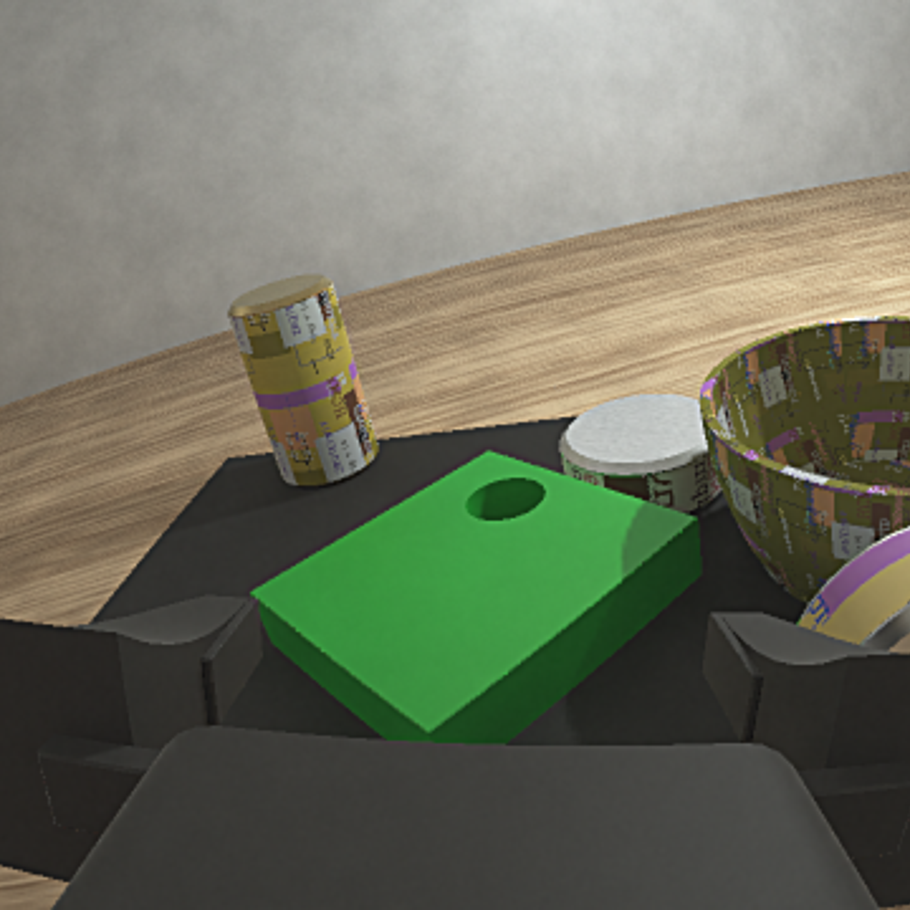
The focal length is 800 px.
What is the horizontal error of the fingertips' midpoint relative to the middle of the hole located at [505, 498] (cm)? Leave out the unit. 20.6
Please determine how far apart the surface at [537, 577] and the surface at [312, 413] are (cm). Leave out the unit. 20.9
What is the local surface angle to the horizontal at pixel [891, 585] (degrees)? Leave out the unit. 26
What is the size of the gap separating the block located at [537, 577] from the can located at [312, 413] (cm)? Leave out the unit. 10.0
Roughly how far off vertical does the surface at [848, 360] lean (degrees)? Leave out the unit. 10
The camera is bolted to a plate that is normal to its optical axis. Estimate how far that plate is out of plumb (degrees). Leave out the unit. 26
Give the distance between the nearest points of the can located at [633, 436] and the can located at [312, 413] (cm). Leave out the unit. 13.7
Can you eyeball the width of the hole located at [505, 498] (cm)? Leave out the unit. 3.8
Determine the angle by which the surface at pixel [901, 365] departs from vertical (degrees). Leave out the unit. 11
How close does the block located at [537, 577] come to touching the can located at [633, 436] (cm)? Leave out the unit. 0.7
